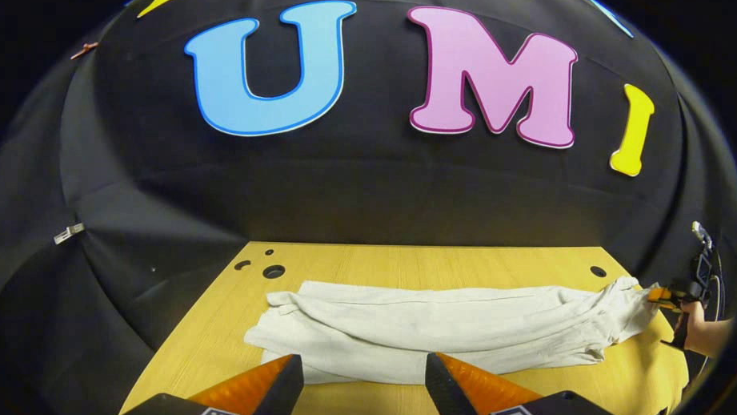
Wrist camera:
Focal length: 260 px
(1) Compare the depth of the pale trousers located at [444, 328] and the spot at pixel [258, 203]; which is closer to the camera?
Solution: the pale trousers located at [444, 328]
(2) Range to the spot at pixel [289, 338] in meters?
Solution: 0.358 m
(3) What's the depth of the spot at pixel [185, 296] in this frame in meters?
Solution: 0.559 m
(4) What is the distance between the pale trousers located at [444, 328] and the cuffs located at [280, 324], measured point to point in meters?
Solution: 0.287 m
